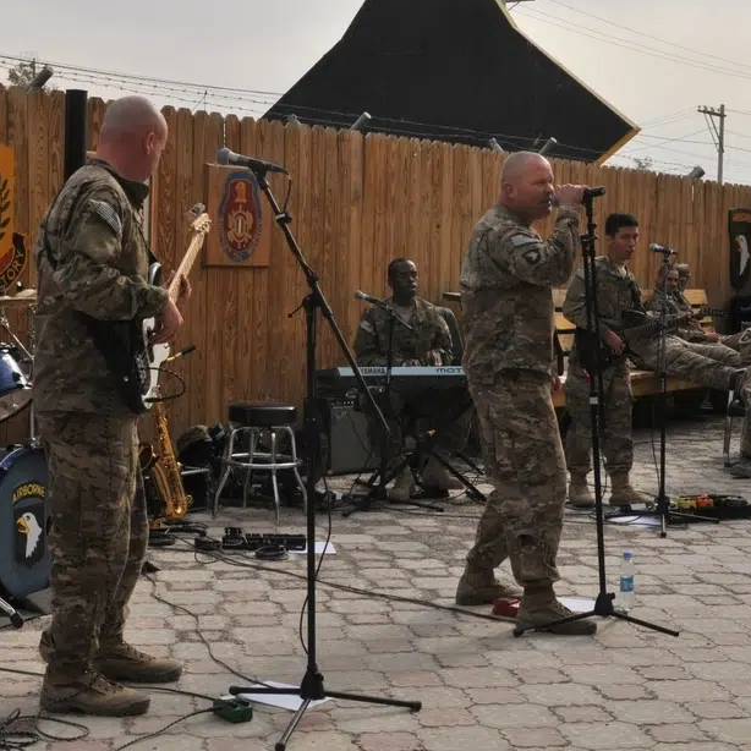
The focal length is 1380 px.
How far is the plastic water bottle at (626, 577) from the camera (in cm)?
684.8
